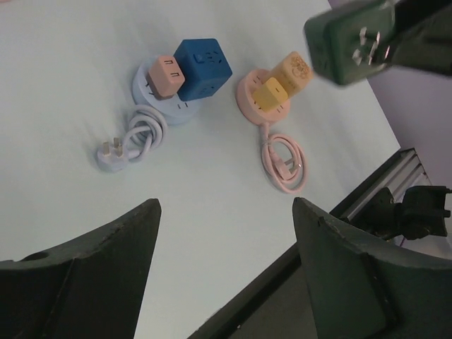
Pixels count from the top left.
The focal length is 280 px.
After going 20 in forward, am I still short of the blue plastic cube socket at (201, 60)? True or false?
=> False.
Determine if the blue plastic cube socket at (201, 60) is positioned left of the end effector. True or false?
=> True.
